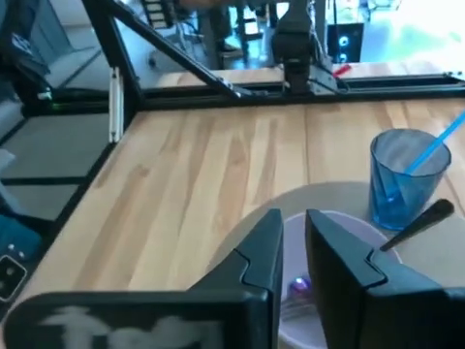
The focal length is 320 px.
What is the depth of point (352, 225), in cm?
35.0
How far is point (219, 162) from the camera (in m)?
0.560
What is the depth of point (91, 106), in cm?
72.2
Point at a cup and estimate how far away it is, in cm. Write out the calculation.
Position in the image: (401, 190)
Endpoints: (370, 179), (439, 180)
Span in the image = sqrt((439 - 370)**2 + (180 - 179)**2) = 69 px
True span ~ 7.5 cm
Depth = focal length * true span / span in the image = 320 * 7.5 / 69 = 34.8 cm
